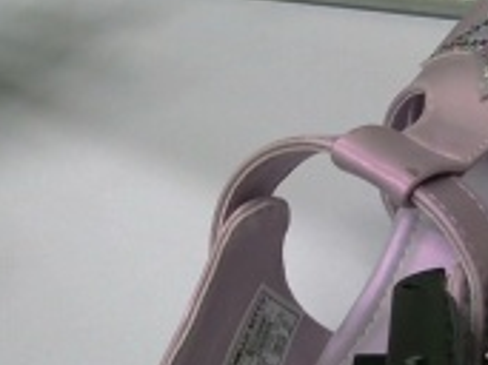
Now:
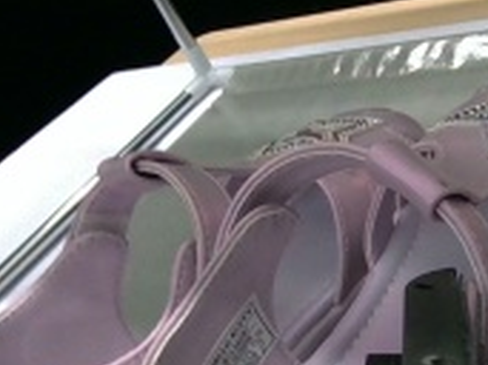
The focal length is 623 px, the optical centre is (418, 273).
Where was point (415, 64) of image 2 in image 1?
out of view
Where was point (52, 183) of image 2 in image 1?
out of view
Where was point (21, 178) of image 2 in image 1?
out of view
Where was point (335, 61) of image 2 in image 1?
out of view
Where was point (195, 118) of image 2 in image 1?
out of view
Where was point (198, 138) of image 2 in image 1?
out of view
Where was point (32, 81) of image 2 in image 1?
out of view
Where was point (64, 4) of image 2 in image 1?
out of view
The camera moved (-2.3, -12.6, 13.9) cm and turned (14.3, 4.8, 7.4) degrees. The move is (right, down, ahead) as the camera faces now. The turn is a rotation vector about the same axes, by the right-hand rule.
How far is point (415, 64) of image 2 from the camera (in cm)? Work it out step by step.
Match in image 1: out of view, so can't triangulate
Depth by eye: about 30.6 cm
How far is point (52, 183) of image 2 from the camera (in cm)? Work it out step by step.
Match in image 1: out of view, so can't triangulate
Depth by eye: about 37.7 cm
